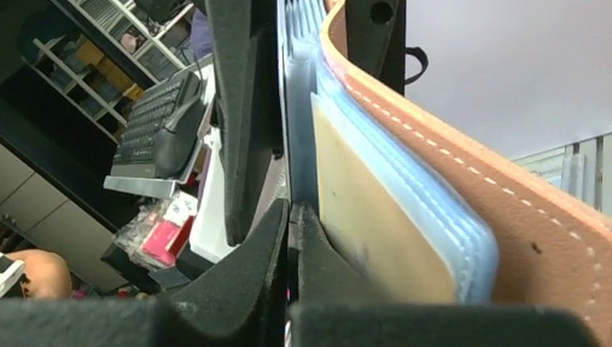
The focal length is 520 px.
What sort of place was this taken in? An indoor workspace or lab
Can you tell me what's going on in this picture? Black gripper fingers are around the clear plastic sleeves of a tan, stitched wallet-like holder, with a keyboard, shelves and clutter behind.
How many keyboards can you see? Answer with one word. One
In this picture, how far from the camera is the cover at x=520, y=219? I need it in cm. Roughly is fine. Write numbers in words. Eight centimetres.
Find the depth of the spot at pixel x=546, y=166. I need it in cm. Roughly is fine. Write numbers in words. Sixty-eight centimetres.
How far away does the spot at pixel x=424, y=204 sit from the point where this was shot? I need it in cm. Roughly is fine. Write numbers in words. Nine centimetres.
